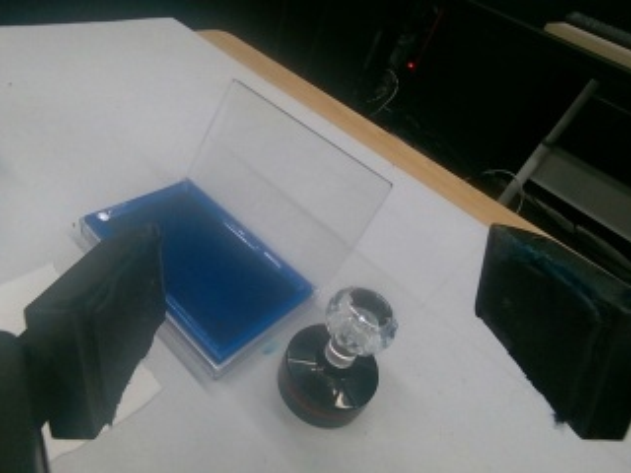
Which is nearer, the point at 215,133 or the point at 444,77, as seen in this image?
the point at 215,133

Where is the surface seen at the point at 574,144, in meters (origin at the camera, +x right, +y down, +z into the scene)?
(0.890, -0.316, 1.530)

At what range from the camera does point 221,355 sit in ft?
0.734

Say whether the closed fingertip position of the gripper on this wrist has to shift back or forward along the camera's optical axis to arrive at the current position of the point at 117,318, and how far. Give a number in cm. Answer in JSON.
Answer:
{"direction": "back", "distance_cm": 4.2}

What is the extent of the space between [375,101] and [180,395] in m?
1.908

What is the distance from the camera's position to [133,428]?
0.651ft

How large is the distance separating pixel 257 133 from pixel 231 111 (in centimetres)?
2.6

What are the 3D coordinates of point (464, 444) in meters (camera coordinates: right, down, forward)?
(0.084, 0.118, 0.248)

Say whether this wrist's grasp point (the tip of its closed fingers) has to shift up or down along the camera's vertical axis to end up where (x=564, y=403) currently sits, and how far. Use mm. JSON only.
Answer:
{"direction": "down", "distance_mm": 22}

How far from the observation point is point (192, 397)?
0.717 ft

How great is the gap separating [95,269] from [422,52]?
212.8cm

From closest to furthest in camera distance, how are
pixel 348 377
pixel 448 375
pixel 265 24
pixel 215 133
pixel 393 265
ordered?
pixel 348 377
pixel 448 375
pixel 215 133
pixel 393 265
pixel 265 24

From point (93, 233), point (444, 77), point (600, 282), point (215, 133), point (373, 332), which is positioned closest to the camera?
point (600, 282)

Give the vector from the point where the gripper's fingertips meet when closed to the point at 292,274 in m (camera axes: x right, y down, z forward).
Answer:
(-0.017, 0.019, 0.169)

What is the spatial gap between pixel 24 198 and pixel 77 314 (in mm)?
278

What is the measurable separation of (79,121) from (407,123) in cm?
190.6

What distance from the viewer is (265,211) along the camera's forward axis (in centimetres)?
29.8

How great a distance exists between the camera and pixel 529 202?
179.8cm

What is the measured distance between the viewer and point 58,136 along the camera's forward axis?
1.105ft

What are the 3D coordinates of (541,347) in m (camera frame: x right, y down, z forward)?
(0.041, 0.021, 0.082)

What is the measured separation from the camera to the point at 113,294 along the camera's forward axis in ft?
0.227

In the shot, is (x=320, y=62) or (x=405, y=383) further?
(x=320, y=62)

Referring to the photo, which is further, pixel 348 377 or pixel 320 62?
pixel 320 62

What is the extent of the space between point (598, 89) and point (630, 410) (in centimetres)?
165.3

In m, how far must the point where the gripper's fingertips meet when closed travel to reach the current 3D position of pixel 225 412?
0.143

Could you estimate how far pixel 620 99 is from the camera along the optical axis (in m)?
1.396

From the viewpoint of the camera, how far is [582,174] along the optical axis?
5.087 feet
